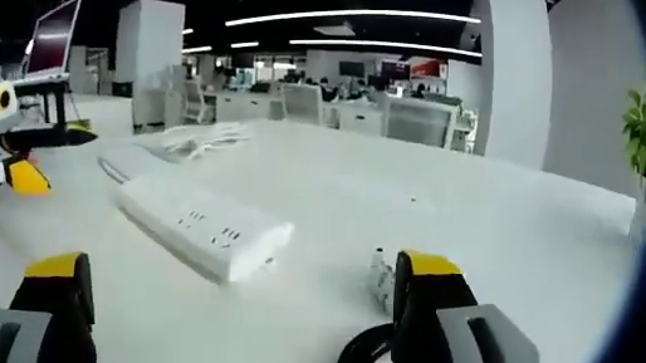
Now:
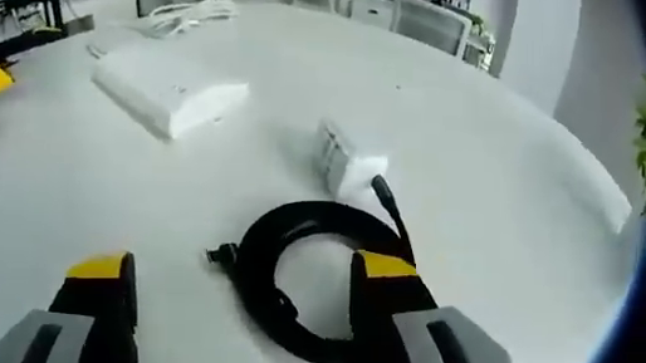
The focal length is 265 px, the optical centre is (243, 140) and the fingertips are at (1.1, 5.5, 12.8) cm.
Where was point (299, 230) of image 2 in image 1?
[380, 350]
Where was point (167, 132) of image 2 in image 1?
[224, 277]
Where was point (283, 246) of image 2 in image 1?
out of view
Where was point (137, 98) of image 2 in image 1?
[186, 245]
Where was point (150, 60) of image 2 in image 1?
[183, 195]
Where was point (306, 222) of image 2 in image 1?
[383, 344]
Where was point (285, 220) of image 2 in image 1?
[366, 346]
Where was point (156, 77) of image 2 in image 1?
[199, 218]
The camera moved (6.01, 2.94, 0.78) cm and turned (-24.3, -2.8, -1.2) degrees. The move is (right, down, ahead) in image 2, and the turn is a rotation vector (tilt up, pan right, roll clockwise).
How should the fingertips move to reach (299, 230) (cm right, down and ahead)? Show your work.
In image 1: (380, 350)
Lens distortion: too large to triangulate
Depth by eye ≈ 14.1 cm
Right of the camera ≈ 3.2 cm
Down from the camera ≈ 5.1 cm
From the fingertips = (right, down, depth) - fingertips = (3.2, 5.1, 14.1) - (1.1, 5.5, 12.8) = (2.1, -0.4, 1.3) cm
Would closing now pinch that exact spot? maybe
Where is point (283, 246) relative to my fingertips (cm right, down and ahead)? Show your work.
In image 1: out of view, so can't triangulate
Depth by eye ≈ 13.3 cm
Right of the camera ≈ 2.1 cm
Down from the camera ≈ 5.7 cm
From the fingertips = (right, down, depth) - fingertips = (2.1, 5.7, 13.3) - (1.1, 5.5, 12.8) = (1.0, 0.2, 0.5) cm
Would closing now pinch that exact spot? maybe
